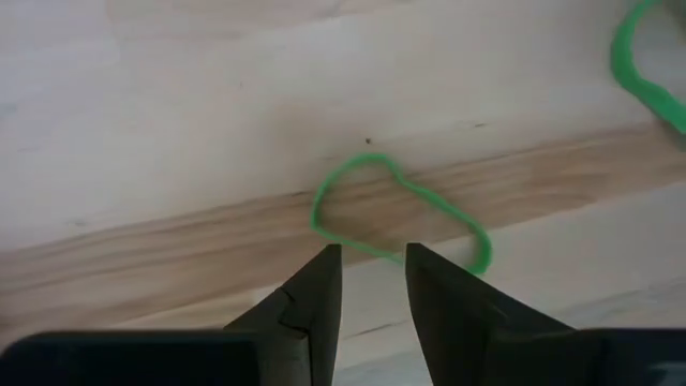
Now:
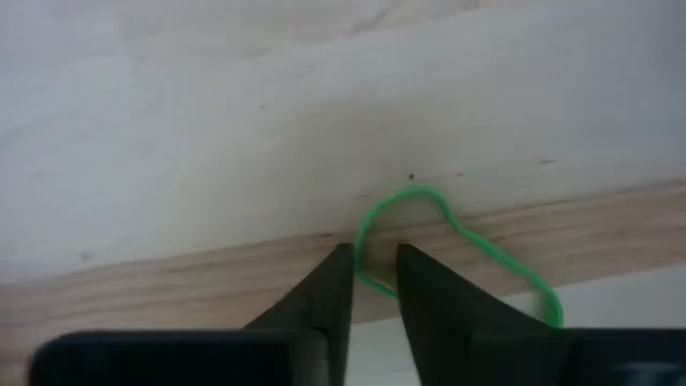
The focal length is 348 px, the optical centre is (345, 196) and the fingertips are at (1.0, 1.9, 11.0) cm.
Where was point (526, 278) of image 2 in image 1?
[465, 224]
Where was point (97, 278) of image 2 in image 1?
[90, 242]
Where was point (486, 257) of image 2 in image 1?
[431, 207]
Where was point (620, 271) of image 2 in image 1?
[538, 215]
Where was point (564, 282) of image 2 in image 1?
[496, 225]
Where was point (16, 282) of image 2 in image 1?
[13, 249]
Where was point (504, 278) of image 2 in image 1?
[446, 224]
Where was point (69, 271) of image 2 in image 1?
[63, 237]
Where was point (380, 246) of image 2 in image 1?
[340, 202]
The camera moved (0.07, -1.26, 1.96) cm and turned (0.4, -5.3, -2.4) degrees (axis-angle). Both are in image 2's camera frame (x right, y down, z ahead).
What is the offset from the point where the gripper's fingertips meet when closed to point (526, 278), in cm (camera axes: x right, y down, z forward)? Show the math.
In image 1: (465, 224)
Lens distortion: small
With the camera's turn undone = (465, 224) rotated by (-0.4, 5.3, 2.4) degrees = (501, 233)
Parallax in y = 233 - 278 = -45 px
Pixels from centre = 233 - 196 = 37 px
Depth = (focal length * move down - pixels from centre * move ahead) / parallax = (348 * (-1.26) - 37 * 1.96) / (-45) = (-438.48 - 72.52) / (-45) = -511 / (-45) = 11.4 cm
Right of the camera = (x - centre x) * depth / focal length = (526 - 345) * 11.4 / 348 = 5.9 cm
Down from the camera = (y - centre y) * depth / focal length = (278 - 196) * 11.4 / 348 = 2.7 cm
From the fingertips = (right, down, depth) - fingertips = (5.9, 2.7, 11.4) - (1.0, 1.9, 11.0) = (4.9, 0.8, 0.4) cm
Between the fingers? maybe
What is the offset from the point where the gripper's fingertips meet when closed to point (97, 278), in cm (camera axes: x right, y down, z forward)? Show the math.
In image 1: (90, 242)
Lens distortion: small
With the camera's turn undone = (90, 242) rotated by (-0.4, 5.3, 2.4) degrees = (135, 232)
Parallax in y = 232 - 278 = -46 px
Pixels from centre = 232 - 196 = 36 px
Depth = (focal length * move down - pixels from centre * move ahead) / parallax = (348 * (-1.26) - 36 * 1.96) / (-46) = (-438.48 - 70.56) / (-46) = -509.04 / (-46) = 11.1 cm
Right of the camera = (x - centre x) * depth / focal length = (97 - 345) * 11.1 / 348 = -7.9 cm
Down from the camera = (y - centre y) * depth / focal length = (278 - 196) * 11.1 / 348 = 2.6 cm
From the fingertips = (right, down, depth) - fingertips = (-7.9, 2.6, 11.1) - (1.0, 1.9, 11.0) = (-8.9, 0.7, 0.1) cm
Between the fingers? no
